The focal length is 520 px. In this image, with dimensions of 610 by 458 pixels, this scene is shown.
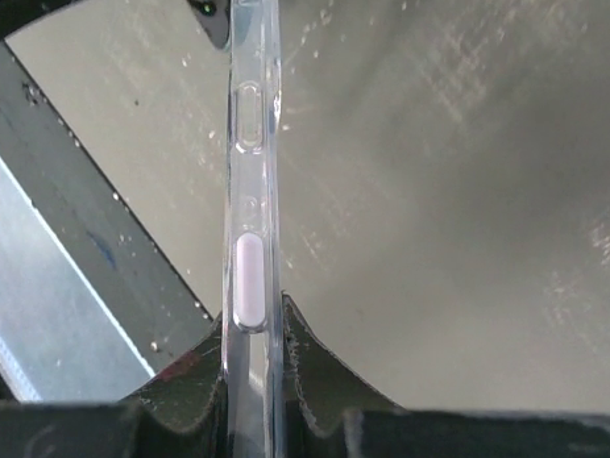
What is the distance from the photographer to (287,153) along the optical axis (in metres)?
0.259

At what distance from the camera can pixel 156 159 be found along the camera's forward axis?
13.04 inches

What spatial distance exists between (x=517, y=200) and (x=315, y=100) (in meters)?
0.097

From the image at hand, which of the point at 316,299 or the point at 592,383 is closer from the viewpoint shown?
the point at 592,383

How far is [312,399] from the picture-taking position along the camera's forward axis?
7.7cm

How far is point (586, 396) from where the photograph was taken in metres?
0.209

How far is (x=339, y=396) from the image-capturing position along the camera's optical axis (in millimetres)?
78

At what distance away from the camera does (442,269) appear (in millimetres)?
228

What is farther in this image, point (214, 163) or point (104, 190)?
point (104, 190)

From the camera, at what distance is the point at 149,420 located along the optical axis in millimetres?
33

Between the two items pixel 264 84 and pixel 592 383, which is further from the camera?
pixel 592 383

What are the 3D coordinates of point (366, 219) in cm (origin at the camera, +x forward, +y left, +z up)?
(24.4, -2.9, 0.5)

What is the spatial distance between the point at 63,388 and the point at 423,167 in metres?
0.566

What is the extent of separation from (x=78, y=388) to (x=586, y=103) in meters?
0.581

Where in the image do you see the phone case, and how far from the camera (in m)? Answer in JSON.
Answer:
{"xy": [253, 180], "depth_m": 0.097}

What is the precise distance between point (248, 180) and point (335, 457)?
6.8cm

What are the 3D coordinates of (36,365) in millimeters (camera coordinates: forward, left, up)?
(640, 346, -176)

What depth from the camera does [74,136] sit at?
1.261 feet
